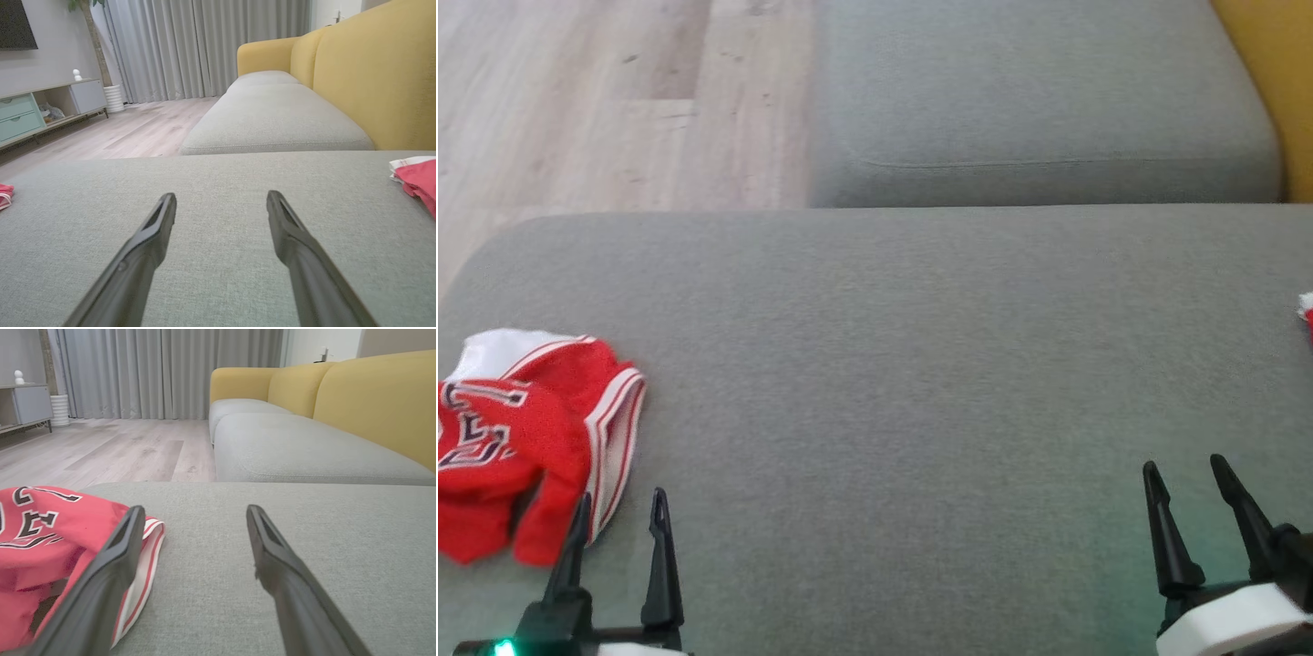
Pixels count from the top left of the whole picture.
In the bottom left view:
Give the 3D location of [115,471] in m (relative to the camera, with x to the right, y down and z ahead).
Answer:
(-0.649, -0.132, 1.562)

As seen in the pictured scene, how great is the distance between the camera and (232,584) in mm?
239

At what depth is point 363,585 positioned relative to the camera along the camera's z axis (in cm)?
24.6

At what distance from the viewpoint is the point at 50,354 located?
261.4cm

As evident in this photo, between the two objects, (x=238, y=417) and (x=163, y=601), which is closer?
(x=163, y=601)

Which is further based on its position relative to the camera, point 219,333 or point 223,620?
point 219,333

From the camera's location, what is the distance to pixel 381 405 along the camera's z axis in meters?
1.020

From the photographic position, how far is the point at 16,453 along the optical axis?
1861 millimetres

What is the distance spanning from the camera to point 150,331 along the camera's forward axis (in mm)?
3187

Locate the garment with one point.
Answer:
[6,557]

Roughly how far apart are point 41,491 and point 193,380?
3.604 metres

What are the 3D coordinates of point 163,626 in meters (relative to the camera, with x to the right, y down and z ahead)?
(-0.044, 0.107, 0.199)

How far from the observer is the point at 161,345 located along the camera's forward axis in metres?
3.258

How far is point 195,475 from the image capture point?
1.587m

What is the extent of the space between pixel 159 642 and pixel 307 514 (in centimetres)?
25.4

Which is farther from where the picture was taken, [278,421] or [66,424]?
[66,424]

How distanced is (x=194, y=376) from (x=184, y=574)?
3.608m

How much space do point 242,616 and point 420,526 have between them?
27.8 cm
